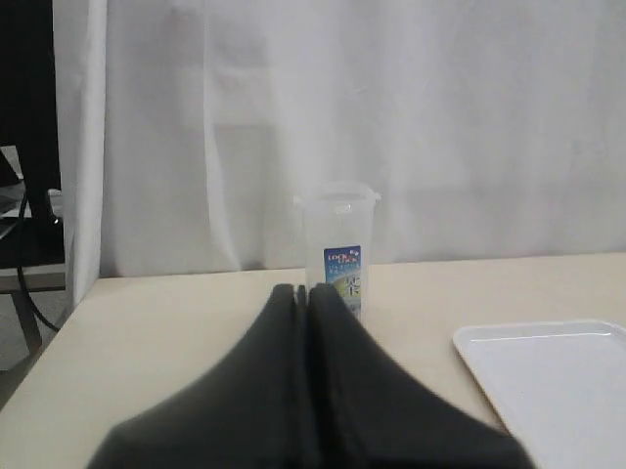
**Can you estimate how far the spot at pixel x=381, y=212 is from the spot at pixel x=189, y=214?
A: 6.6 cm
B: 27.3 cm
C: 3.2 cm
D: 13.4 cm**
B

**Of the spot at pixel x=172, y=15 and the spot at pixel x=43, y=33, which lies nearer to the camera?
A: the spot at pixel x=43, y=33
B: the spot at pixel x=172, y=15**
B

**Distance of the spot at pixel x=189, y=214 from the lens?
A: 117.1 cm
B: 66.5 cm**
B

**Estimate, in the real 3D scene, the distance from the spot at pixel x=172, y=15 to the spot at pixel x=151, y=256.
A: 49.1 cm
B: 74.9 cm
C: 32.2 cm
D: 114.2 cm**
C

